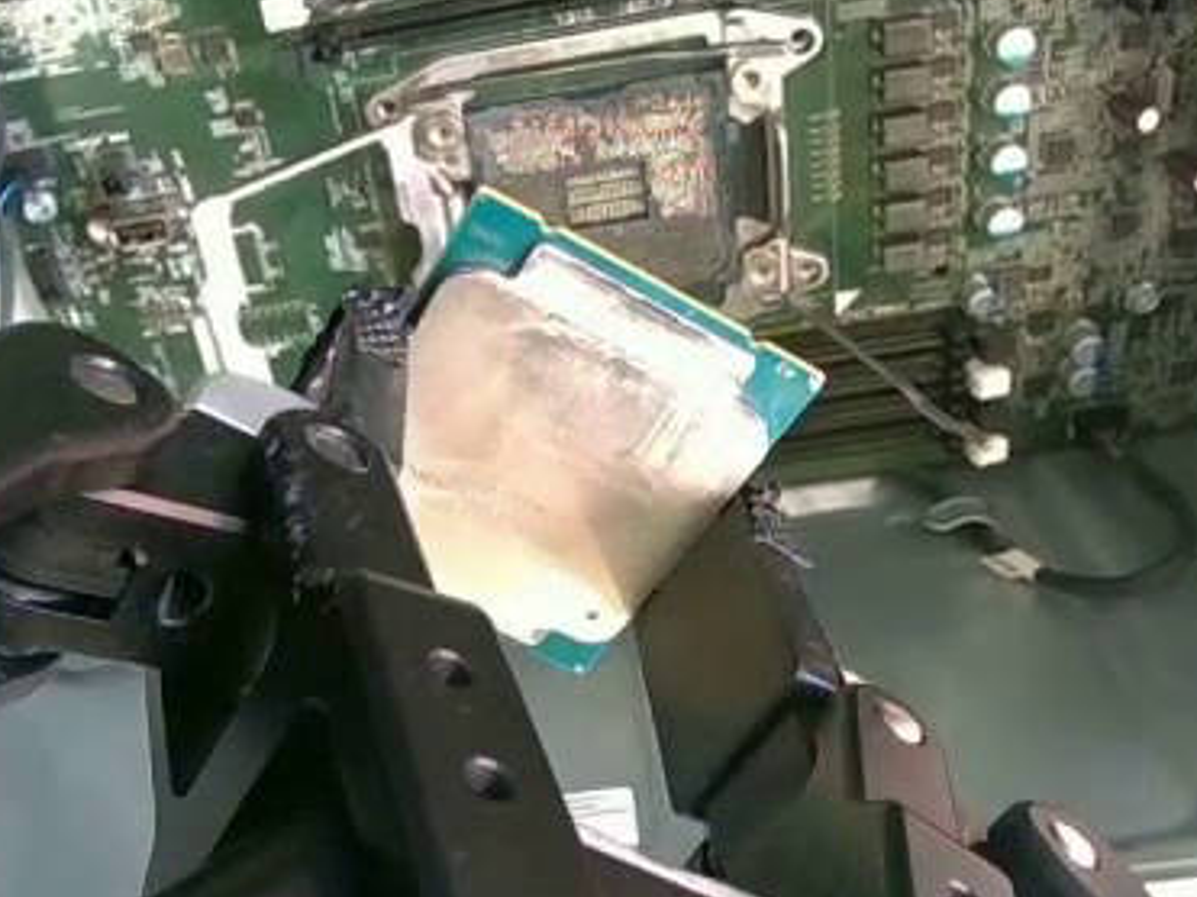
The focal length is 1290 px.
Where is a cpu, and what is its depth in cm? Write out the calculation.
Position in the image: (601, 414)
Opposite edges: (408, 354), (701, 525)
Size in the image = √((701 - 408)² + (525 - 354)²) = 339 px
Physical size ≈ 4.0 cm
Depth = focal length · physical size / size in the image = 1290 · 4.0 / 339 = 15.2 cm
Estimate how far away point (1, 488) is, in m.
0.088
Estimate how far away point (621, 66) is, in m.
0.285
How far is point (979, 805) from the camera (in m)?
0.258
